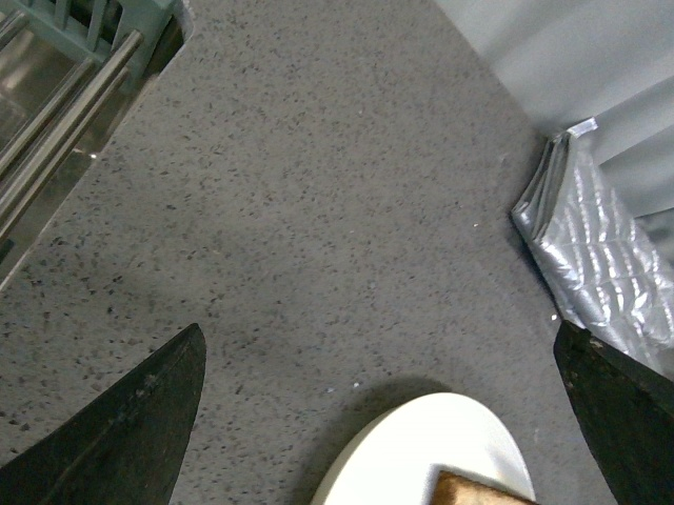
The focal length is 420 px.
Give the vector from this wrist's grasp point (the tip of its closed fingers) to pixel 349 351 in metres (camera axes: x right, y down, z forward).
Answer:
(-0.004, 0.031, 0.122)

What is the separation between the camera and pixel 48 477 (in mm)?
59

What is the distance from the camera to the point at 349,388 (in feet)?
0.719

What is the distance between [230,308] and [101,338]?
52 mm

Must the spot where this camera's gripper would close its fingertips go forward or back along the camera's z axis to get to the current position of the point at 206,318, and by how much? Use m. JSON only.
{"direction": "forward", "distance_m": 0.080}

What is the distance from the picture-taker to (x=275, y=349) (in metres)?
0.198

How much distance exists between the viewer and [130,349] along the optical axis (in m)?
0.162

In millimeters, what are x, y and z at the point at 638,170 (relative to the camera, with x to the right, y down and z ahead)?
(310, -90, 427)

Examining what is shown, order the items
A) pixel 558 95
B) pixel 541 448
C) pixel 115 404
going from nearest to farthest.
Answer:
pixel 115 404, pixel 541 448, pixel 558 95

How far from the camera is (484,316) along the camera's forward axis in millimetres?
304

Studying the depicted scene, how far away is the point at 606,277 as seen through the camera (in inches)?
14.27

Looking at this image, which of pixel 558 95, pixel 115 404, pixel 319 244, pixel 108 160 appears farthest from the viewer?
pixel 558 95

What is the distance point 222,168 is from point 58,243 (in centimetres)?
7.7

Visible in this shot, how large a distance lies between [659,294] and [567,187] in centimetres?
18.6

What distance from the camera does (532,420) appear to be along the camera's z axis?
31.8 cm

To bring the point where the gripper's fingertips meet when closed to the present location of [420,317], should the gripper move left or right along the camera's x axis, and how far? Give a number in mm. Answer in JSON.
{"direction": "right", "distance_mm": 42}

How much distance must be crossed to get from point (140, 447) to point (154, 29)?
206 mm

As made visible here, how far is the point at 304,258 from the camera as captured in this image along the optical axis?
0.714ft

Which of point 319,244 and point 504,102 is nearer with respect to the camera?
point 319,244

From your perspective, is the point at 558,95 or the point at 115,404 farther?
the point at 558,95

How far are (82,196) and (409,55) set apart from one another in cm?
24.5

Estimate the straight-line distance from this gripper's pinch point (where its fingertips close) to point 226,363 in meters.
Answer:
0.104

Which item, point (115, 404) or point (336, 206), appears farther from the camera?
point (336, 206)

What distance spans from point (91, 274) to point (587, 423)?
0.165m

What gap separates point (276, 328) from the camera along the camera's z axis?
20.1cm

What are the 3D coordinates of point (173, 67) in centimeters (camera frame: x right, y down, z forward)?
(-7.7, -9.0, 19.6)

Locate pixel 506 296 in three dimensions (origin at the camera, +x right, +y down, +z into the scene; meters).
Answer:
(0.131, 0.029, 0.325)
